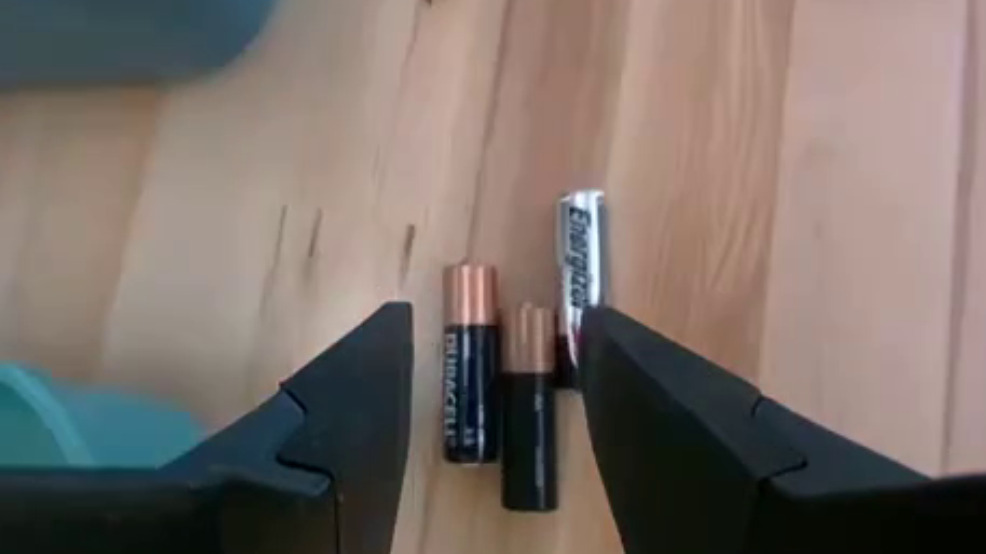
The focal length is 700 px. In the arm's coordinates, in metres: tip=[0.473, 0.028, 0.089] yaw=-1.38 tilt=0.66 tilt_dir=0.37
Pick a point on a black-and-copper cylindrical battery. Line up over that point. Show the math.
Black-and-copper cylindrical battery: pixel (471, 279)
Going straight down, the gripper lands at: (518, 376)
Offset right in the image ≈ -0.011 m
Offset up in the image ≈ 0.024 m
Image right, in the arm's axes = (cos(yaw), sin(yaw)) = (cos(-1.38), sin(-1.38)) = (0.190, -0.982)
Image up, in the arm's axes = (-sin(yaw), cos(yaw)) = (0.982, 0.190)
Move = offset right × image right + offset up × image up = -0.011 × (0.190, -0.982) + 0.024 × (0.982, 0.190) = (0.021, 0.015) m
Goal = tip + move = (0.473, 0.028) + (0.021, 0.015) = (0.494, 0.043) m
Length of the move = √(0.021² + 0.015²) = 0.026 m
Lined up before the move (within 0.02 m)? 0.026 ≥ 0.02, so no
